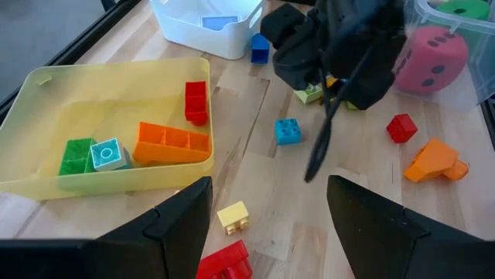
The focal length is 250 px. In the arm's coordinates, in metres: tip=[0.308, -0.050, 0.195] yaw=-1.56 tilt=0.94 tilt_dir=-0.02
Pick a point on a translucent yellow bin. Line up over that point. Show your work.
Translucent yellow bin: at (46, 178)
Going straight down, the gripper lands at: (251, 262)
Error right in the picture ≈ -0.226 m
Error up in the picture ≈ 0.072 m
Picture right, in the arm's axes = (cos(yaw), sin(yaw)) = (cos(-1.56), sin(-1.56)) = (0.011, -1.000)
Picture up, in the arm's axes = (-sin(yaw), cos(yaw)) = (1.000, 0.011)
Move = error right × picture right + error up × picture up = -0.226 × (0.011, -1.000) + 0.072 × (1.000, 0.011) = (0.070, 0.227) m
Target = tip + move = (0.308, -0.050) + (0.070, 0.227) = (0.378, 0.177) m
Length of the move = √(0.070² + 0.227²) = 0.238 m
Already lined up (within 0.02 m)? 0.238 ≥ 0.02, so no
